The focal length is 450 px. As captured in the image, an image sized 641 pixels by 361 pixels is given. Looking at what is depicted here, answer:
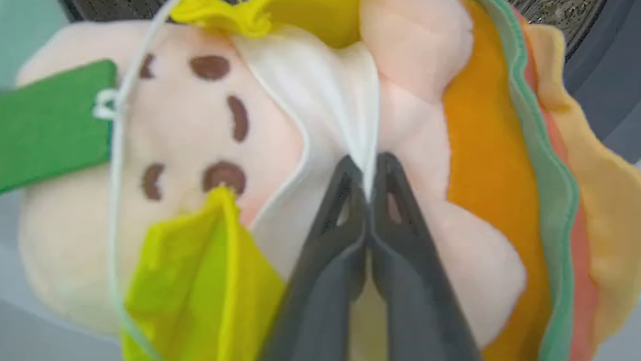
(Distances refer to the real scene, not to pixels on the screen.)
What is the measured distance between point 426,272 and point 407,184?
0.082ft

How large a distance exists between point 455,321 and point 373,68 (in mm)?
66

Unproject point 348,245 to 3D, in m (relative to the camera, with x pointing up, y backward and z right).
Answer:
(-0.012, -0.082, 0.005)

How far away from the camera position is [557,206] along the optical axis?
0.107 meters

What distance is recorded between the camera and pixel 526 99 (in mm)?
115

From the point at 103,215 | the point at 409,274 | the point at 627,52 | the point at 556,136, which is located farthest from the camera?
the point at 627,52

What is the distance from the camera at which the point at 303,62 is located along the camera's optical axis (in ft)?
0.344

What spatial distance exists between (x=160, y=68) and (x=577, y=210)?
4.09 inches

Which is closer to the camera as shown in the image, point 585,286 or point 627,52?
point 585,286

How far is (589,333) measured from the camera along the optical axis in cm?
11.3

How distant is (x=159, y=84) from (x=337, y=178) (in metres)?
0.042

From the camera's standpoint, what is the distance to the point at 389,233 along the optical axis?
83 millimetres

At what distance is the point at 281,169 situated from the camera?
10.2 centimetres

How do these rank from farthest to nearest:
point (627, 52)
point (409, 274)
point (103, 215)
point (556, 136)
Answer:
point (627, 52)
point (556, 136)
point (103, 215)
point (409, 274)

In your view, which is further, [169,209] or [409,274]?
[169,209]

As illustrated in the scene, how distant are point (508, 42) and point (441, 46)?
0.087 ft

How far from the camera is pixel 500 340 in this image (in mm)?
104

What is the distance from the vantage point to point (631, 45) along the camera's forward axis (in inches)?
7.78

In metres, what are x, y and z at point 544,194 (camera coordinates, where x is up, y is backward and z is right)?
(-0.004, -0.110, 0.057)

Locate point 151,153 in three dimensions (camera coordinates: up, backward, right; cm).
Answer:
(0.6, -9.5, -3.4)

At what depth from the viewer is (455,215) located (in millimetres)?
102
